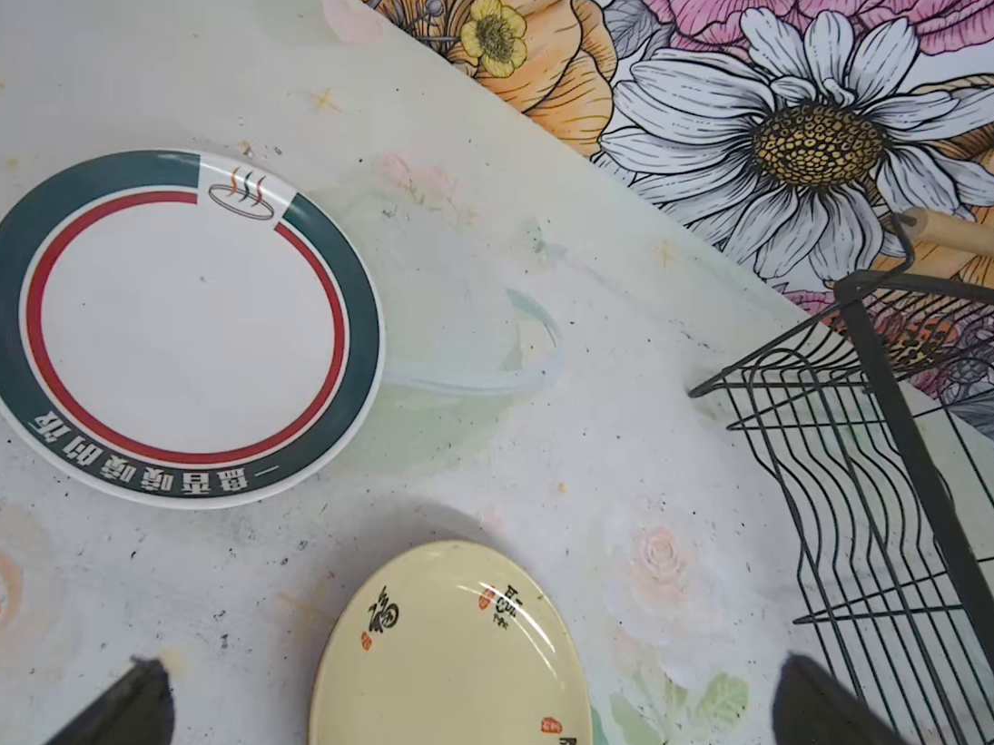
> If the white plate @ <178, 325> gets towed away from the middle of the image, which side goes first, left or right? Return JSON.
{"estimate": "left"}
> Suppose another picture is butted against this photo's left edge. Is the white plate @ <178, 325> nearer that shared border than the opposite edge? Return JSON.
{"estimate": "yes"}
